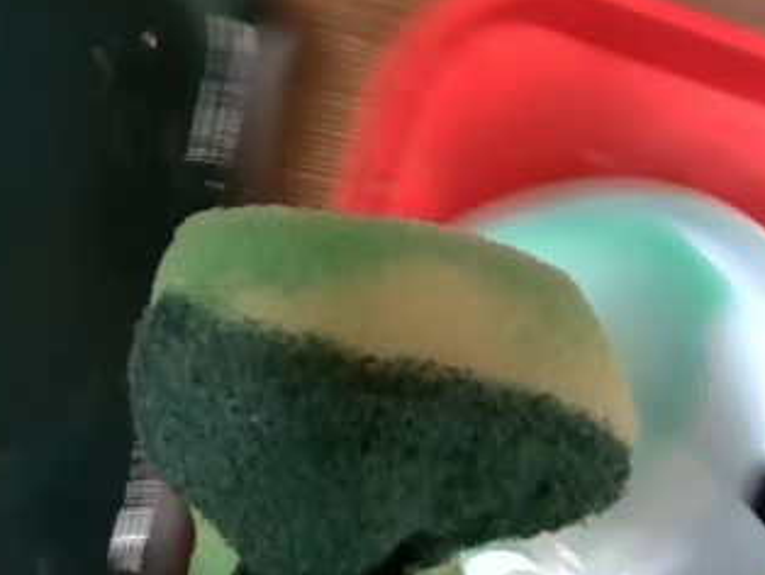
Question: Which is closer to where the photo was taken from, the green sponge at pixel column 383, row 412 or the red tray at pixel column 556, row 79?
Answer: The green sponge.

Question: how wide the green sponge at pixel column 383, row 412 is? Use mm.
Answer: 51 millimeters.

